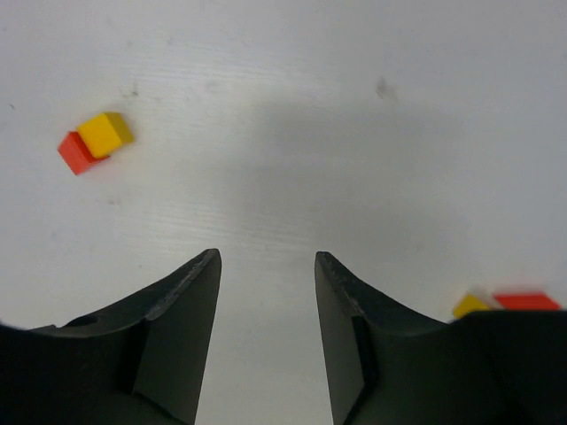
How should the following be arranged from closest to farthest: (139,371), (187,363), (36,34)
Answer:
(139,371), (187,363), (36,34)

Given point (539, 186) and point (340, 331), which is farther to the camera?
point (539, 186)

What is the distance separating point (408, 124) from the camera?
0.27 metres

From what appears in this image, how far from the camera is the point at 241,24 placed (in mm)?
249

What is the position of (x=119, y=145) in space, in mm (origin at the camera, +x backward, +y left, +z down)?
(-251, 117, -53)

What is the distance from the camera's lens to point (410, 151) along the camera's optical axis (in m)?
0.28

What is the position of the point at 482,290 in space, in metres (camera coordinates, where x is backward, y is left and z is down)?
(-0.315, -0.186, 0.067)

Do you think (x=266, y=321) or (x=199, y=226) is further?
(x=266, y=321)

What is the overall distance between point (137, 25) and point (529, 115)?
30.8cm

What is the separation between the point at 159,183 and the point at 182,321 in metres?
0.21

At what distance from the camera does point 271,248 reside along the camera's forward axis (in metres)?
0.30

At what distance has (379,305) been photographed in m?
0.09

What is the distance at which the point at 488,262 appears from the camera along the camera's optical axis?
12.09 inches

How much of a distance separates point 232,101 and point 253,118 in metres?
0.02

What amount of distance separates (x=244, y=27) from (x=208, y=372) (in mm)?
304

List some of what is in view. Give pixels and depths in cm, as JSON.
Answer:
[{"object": "small red wooden wedge", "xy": [75, 152], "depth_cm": 25.1}, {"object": "yellow wooden cube", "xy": [104, 133], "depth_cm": 24.6}]

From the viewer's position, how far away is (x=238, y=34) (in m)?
0.25

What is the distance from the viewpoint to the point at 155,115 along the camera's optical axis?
26.6cm
